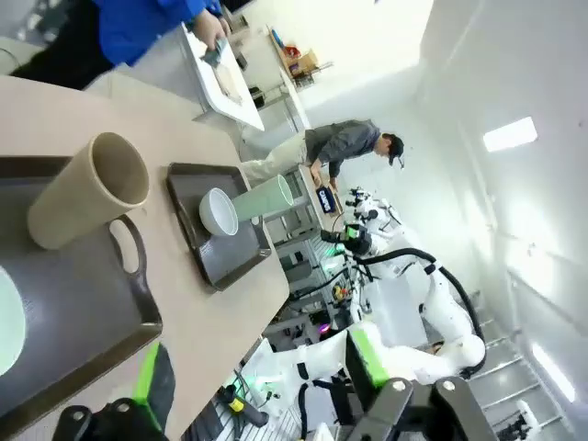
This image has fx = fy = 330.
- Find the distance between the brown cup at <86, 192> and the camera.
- 0.27 meters.
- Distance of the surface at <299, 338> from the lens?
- 3.17 meters or so.
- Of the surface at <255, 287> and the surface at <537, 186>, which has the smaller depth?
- That's the surface at <255, 287>.
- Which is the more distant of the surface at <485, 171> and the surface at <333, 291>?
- It's the surface at <485, 171>.
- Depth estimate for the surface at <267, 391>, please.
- It's roughly 0.92 meters from the lens.
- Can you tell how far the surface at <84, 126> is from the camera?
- The depth is 0.47 meters.
